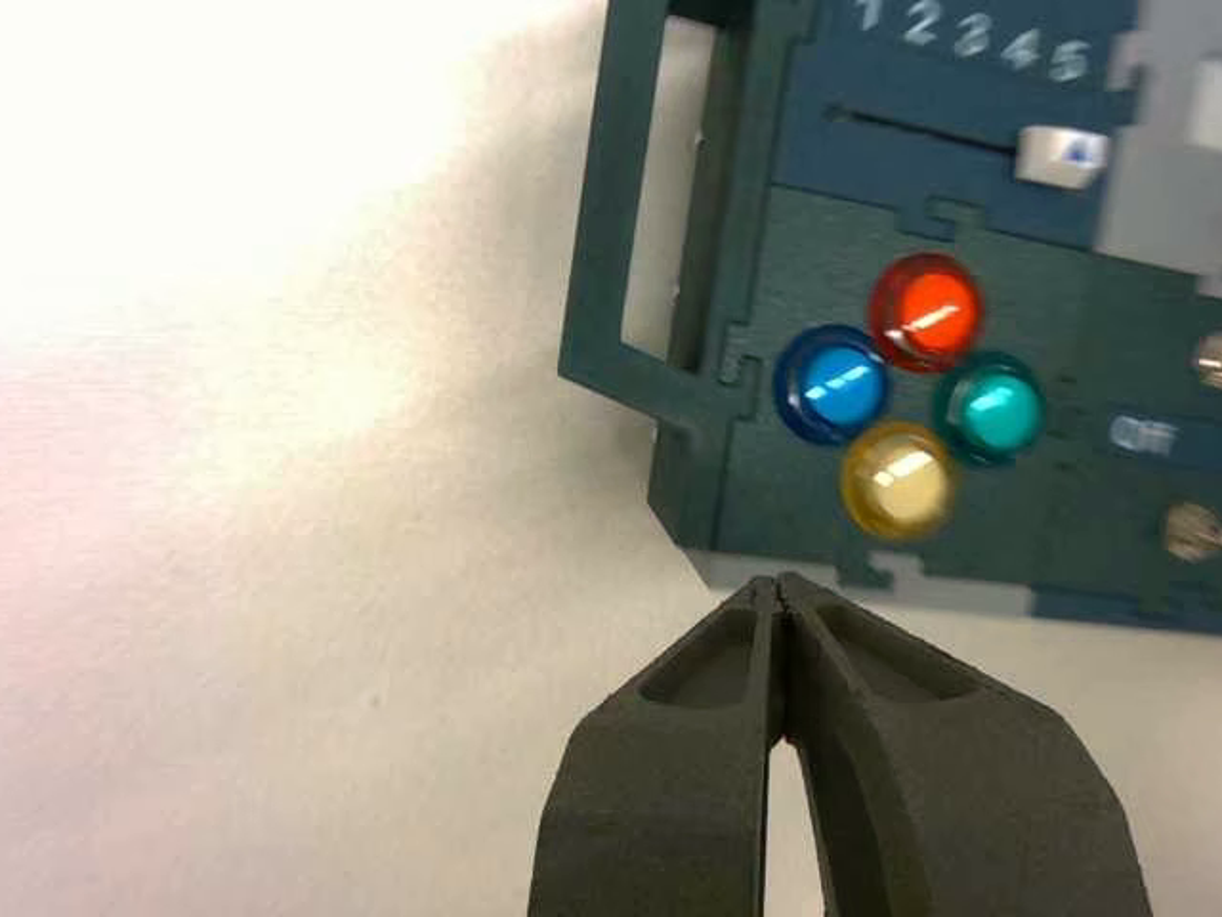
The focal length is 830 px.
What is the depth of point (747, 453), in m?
0.236
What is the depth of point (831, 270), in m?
0.234
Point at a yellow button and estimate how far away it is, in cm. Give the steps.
Pixel: (898, 480)
Endpoints: (897, 421), (897, 539)
Apparent span = 539 - 421 = 118 px
Real span ~ 3.5 cm
Depth = focal length * real span / apparent span = 830 * 3.5 / 118 = 24.6 cm
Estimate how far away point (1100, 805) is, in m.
0.070
